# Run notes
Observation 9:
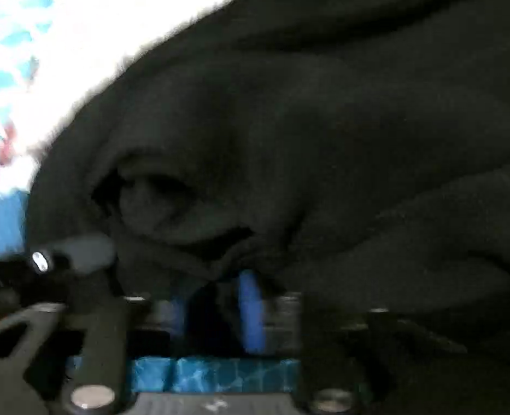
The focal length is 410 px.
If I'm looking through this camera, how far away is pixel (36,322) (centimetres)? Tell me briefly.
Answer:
It's 7.4 cm away.
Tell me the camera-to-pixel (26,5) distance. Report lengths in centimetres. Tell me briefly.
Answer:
56.6 cm or so.
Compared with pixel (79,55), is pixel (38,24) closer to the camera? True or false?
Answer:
False
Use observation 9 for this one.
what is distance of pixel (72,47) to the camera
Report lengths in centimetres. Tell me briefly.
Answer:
It's about 46.0 cm away.
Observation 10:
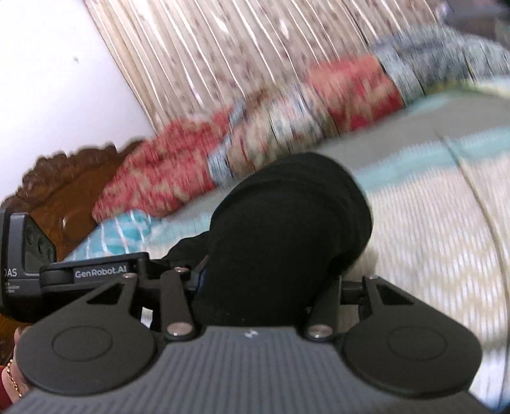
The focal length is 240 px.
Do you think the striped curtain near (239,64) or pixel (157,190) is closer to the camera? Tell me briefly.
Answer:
Pixel (157,190) is closer to the camera.
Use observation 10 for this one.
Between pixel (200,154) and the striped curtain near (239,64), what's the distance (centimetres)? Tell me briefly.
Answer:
approx 59.1 cm
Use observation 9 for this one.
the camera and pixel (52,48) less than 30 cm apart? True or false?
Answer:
False
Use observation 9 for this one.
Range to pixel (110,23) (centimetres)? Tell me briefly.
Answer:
Approximately 39.5 cm.
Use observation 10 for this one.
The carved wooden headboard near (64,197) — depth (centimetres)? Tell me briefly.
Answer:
85.6 cm or so.
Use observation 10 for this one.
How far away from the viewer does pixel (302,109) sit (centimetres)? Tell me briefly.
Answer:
It's about 59.1 cm away.
